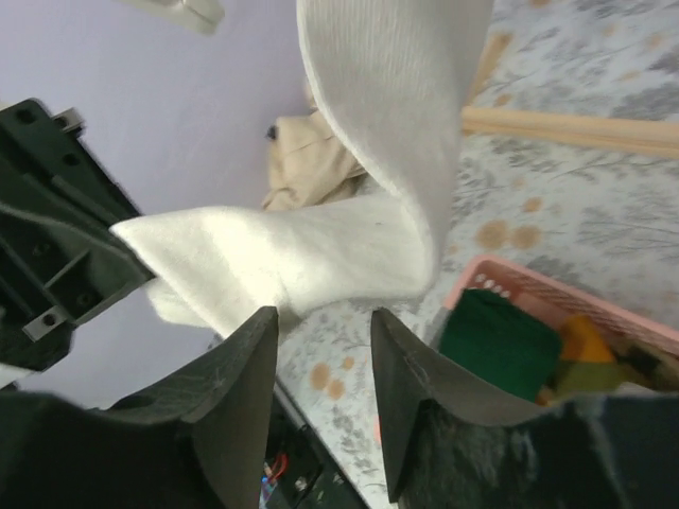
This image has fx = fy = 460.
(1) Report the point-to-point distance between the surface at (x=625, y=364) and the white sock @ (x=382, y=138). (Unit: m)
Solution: 0.321 meters.
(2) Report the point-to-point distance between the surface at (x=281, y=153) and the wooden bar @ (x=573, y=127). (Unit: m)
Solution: 0.447 meters.
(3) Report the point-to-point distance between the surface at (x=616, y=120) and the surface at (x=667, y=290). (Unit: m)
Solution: 0.166 meters.
